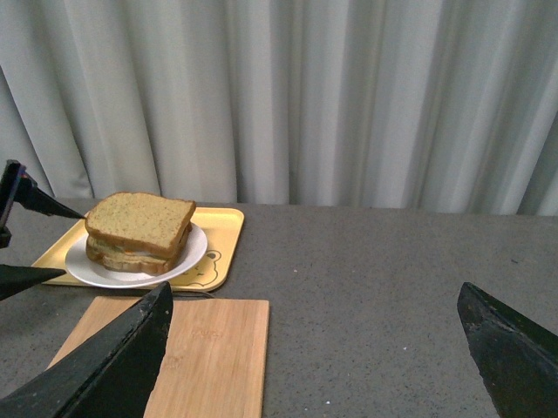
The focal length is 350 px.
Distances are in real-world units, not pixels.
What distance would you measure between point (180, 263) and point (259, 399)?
23.9 cm

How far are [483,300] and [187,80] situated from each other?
23.94 inches

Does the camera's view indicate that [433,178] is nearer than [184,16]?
No

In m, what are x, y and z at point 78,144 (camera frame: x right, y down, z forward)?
(-0.405, -0.140, 0.696)

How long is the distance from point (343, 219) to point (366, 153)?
14.3 centimetres

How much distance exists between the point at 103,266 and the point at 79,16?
39.6cm

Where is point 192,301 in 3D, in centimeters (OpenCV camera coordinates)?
(-11.7, 11.8, 46.4)

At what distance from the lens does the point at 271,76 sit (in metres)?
0.600

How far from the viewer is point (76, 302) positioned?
1.584 ft

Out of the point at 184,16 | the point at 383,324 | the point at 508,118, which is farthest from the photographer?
the point at 508,118

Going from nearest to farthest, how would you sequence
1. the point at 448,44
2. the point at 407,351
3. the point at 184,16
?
the point at 407,351
the point at 184,16
the point at 448,44

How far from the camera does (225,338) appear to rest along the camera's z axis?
41.0 centimetres

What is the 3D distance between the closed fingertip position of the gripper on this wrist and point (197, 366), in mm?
328

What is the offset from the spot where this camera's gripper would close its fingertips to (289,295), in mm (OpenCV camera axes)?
(6, 94, 391)

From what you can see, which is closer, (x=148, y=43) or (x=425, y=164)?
(x=148, y=43)

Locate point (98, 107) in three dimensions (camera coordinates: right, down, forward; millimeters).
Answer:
(-327, -191, 621)

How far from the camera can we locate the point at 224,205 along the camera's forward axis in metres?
0.727

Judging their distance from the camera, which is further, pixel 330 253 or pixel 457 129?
pixel 457 129

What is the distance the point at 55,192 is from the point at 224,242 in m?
0.413

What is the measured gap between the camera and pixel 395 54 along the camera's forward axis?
59.2 cm

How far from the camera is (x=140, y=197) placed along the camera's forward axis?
0.568 meters

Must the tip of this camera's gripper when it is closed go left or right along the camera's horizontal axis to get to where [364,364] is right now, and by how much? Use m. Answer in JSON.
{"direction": "right", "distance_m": 0.090}

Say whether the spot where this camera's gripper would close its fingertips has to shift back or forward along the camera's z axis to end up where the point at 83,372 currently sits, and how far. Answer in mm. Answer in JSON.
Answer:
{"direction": "back", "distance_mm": 35}

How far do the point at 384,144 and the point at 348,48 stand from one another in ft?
0.628

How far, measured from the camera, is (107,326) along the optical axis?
7.8cm

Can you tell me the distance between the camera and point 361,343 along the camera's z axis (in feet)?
1.379

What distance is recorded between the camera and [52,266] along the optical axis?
549 mm
